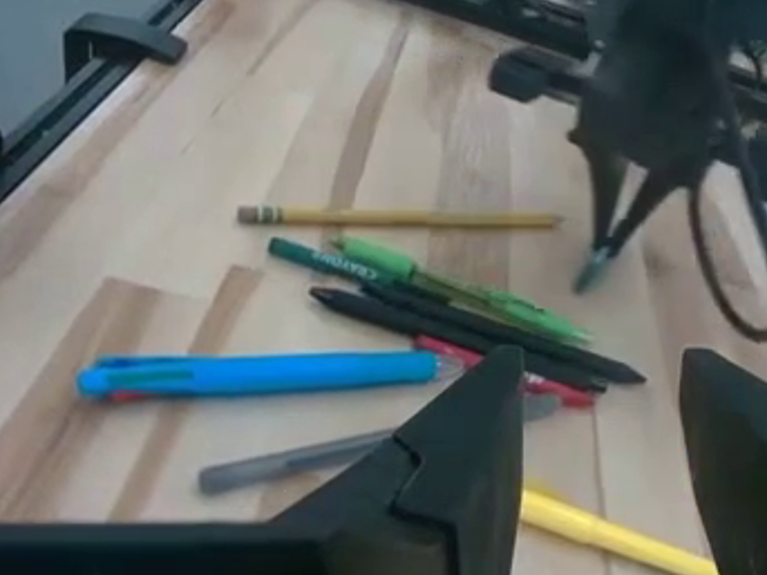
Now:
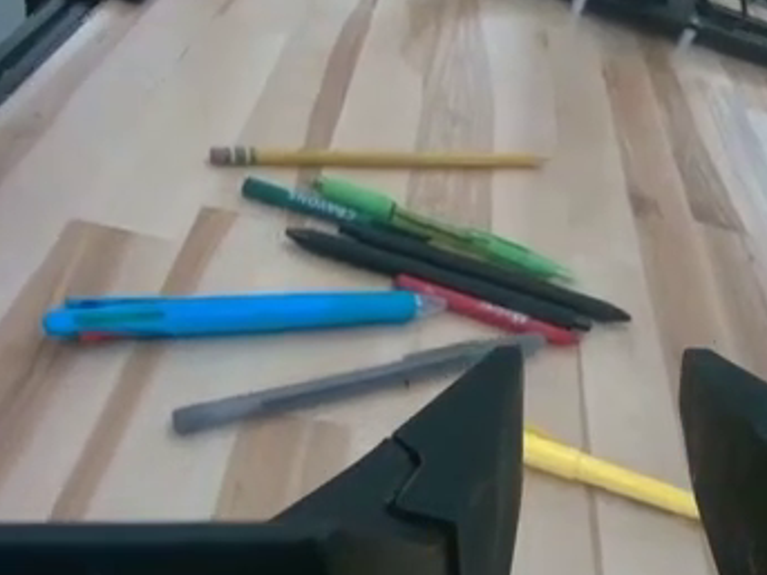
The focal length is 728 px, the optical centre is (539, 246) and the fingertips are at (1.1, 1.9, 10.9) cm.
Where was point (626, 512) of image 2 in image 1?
out of view
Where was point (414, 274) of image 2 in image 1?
[434, 334]
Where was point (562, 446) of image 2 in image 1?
[576, 509]
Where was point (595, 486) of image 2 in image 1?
[610, 551]
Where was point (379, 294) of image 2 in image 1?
[400, 354]
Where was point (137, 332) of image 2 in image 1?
[166, 391]
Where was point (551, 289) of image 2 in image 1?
[566, 350]
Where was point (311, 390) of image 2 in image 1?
[334, 451]
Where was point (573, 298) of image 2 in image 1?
[588, 359]
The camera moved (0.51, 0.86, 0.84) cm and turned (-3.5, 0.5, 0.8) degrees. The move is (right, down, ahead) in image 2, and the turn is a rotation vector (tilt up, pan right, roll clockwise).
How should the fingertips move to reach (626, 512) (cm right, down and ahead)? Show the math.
Match in image 1: out of view, so can't triangulate
Depth ≈ 28.0 cm
Right of the camera = (x - centre x) × depth / focal length = (626 - 539) × 28.0 / 728 = 3.3 cm
Down from the camera = (y - centre y) × depth / focal length = (512 - 246) × 28.0 / 728 = 10.2 cm
From the fingertips = (right, down, depth) - fingertips = (3.3, 10.2, 28.0) - (1.1, 1.9, 10.9) = (2.2, 8.3, 17.1) cm
Between the fingers? no
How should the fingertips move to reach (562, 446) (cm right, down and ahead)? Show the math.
Match in image 1: (576, 509)
Lens distortion: small, but the shift is too small to rely on once the turn is undone
Depth ≈ 28.2 cm
Right of the camera = (x - centre x) × depth / focal length = (562 - 539) × 28.2 / 728 = 0.9 cm
Down from the camera = (y - centre y) × depth / focal length = (446 - 246) × 28.2 / 728 = 7.7 cm
From the fingertips = (right, down, depth) - fingertips = (0.9, 7.7, 28.2) - (1.1, 1.9, 10.9) = (-0.2, 5.8, 17.3) cm
Between the fingers? no
